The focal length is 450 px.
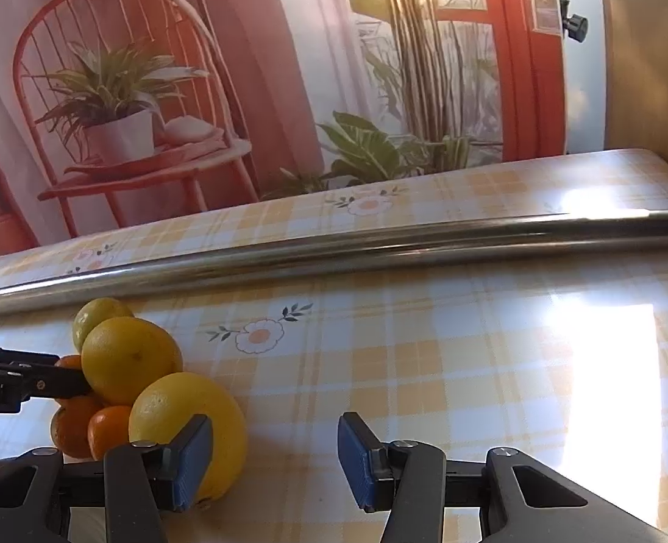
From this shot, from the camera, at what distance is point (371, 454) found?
0.325ft

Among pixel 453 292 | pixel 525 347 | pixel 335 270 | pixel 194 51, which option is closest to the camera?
pixel 525 347

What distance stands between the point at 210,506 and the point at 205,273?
171 millimetres

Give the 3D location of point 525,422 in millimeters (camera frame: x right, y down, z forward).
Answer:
(93, 69, 196)

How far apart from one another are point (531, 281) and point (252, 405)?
18.6 cm

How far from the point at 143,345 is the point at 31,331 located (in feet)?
0.630

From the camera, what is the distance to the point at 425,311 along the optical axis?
0.884 ft

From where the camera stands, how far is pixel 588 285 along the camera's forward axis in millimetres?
257

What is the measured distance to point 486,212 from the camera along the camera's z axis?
34.6 centimetres

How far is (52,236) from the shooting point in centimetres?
84.3

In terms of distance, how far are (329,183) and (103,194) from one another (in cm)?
43.0

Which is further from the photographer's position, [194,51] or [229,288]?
[194,51]

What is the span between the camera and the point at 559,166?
0.395 metres

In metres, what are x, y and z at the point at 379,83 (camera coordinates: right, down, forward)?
(0.071, -0.272, 0.621)

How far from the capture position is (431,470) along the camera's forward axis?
8.3 cm

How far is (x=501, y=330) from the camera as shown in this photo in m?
0.246

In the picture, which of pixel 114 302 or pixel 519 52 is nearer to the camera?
pixel 114 302

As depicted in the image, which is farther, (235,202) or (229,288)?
(235,202)

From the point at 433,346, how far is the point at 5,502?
219 millimetres

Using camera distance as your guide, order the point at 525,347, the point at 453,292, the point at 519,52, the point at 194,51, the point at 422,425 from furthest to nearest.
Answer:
the point at 194,51 → the point at 519,52 → the point at 453,292 → the point at 525,347 → the point at 422,425

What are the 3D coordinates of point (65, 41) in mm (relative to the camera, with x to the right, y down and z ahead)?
(-425, -398, 589)

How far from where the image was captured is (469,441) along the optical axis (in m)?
0.194

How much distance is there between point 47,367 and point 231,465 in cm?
12.1
